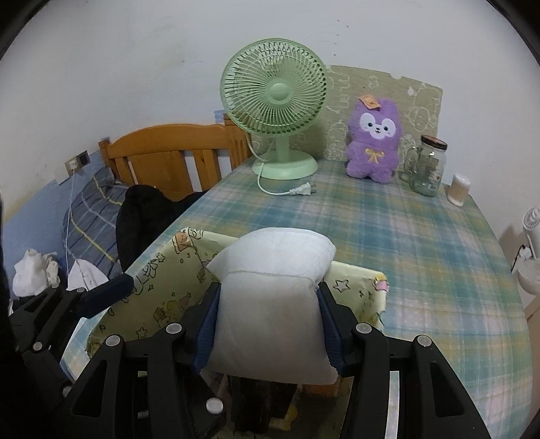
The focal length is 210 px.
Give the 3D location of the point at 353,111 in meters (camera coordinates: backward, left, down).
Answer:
(-0.469, -0.215, -0.282)

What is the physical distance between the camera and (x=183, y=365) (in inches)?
2.31

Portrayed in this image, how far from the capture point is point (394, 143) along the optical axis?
0.430 meters

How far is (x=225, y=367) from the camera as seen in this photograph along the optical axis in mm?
84

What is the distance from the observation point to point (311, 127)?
1.871 ft

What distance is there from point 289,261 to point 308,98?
1.230ft

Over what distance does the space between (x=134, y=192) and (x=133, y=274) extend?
0.515 metres

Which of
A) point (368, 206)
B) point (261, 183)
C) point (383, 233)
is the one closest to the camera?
point (383, 233)

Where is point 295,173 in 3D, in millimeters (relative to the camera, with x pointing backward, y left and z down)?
(-504, -61, -110)

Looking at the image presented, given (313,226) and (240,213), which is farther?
(240,213)

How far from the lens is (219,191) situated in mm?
475

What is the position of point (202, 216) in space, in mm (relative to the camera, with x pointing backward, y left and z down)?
(-400, 131, -8)

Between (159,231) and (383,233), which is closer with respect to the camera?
(383,233)

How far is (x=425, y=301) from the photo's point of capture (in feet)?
0.699

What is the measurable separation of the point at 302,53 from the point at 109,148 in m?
1.124

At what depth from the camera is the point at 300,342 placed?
0.272 ft

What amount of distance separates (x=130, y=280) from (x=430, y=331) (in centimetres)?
32.5

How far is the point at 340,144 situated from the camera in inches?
22.30

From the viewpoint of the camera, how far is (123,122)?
78.3 centimetres

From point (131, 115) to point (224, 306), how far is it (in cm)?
103.3

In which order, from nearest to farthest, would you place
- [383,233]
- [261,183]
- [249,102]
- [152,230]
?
1. [383,233]
2. [249,102]
3. [261,183]
4. [152,230]

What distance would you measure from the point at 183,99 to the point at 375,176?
66.9 centimetres

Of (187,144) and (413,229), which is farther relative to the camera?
(187,144)
